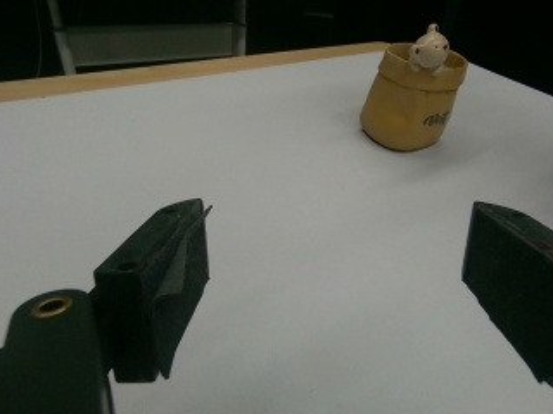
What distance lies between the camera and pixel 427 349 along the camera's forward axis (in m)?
0.19

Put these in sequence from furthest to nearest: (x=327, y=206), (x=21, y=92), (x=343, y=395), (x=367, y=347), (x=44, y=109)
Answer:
(x=21, y=92) → (x=44, y=109) → (x=327, y=206) → (x=367, y=347) → (x=343, y=395)

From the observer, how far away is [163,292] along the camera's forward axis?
0.07 m

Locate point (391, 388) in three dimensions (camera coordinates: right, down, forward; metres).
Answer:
(0.054, 0.085, 0.171)

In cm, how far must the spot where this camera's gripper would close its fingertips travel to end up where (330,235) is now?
13.8

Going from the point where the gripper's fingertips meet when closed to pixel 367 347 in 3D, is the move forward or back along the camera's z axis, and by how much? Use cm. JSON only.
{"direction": "forward", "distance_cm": 7.4}

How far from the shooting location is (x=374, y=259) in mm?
235

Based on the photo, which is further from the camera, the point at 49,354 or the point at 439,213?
the point at 439,213

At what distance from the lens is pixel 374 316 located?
0.20 metres

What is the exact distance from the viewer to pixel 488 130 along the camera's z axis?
0.40m

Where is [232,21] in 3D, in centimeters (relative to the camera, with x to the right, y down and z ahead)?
(-19.4, -82.8, 168.2)

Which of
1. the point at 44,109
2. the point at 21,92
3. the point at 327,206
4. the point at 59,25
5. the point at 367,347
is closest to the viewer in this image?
the point at 367,347

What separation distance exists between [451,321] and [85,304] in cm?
19.4

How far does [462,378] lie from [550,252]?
0.446 ft

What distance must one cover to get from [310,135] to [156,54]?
1505 mm

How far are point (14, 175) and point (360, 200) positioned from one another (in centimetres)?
24.4

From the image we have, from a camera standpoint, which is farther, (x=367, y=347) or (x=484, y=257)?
(x=367, y=347)

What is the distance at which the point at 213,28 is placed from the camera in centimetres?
166.0

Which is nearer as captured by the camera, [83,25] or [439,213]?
[439,213]

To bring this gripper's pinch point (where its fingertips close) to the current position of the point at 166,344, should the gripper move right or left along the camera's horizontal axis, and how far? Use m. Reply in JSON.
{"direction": "left", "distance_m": 0.038}

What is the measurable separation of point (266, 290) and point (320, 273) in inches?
1.36

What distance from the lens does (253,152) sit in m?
0.32

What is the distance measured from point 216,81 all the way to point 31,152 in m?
0.21

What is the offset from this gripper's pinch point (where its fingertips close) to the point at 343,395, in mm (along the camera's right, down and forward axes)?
(13, 78, 54)

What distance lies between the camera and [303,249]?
23.7 centimetres

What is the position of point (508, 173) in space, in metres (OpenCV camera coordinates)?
(0.216, -0.031, 0.334)

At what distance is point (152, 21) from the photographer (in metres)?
1.55
